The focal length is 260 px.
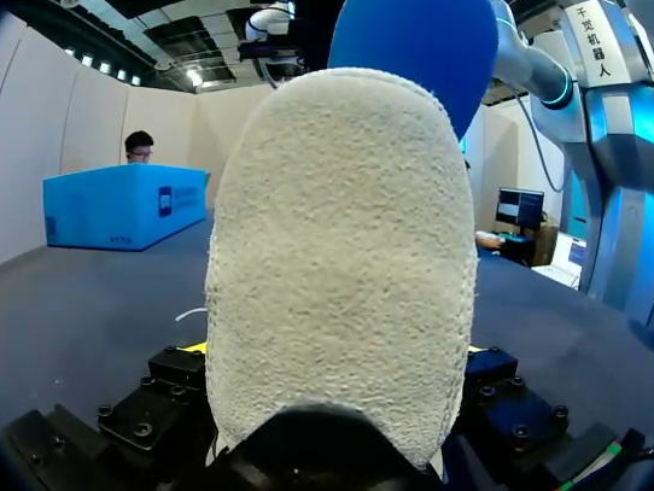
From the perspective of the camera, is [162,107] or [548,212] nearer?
[162,107]

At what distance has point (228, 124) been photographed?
2.226 metres

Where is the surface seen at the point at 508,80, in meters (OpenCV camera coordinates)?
(0.375, -0.342, 0.343)

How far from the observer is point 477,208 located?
88.32 inches

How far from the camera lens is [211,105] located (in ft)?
7.171

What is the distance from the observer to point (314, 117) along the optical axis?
0.051 metres

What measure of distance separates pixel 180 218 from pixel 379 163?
0.556 meters

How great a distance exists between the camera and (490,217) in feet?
7.631

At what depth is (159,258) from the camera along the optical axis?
0.311 metres

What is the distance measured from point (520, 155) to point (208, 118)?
358.9 centimetres

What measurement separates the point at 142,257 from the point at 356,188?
383 mm

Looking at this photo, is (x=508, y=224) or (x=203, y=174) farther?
(x=508, y=224)

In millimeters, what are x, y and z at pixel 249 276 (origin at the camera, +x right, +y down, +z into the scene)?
(-16, 7, 51)

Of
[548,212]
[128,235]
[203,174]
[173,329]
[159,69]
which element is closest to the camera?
[173,329]

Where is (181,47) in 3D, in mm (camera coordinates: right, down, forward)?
(-2963, -3916, 3306)

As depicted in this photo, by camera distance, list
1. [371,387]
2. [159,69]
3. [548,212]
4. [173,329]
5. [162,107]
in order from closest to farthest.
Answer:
[371,387], [173,329], [162,107], [548,212], [159,69]

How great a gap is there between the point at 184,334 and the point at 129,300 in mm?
90

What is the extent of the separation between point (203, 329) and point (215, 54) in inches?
231.72

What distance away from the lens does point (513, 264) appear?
1.177ft

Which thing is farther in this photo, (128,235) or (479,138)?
(479,138)

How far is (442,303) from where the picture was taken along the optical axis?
0.048 metres

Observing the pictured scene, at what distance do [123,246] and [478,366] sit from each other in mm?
465

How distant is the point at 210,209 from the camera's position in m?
0.887
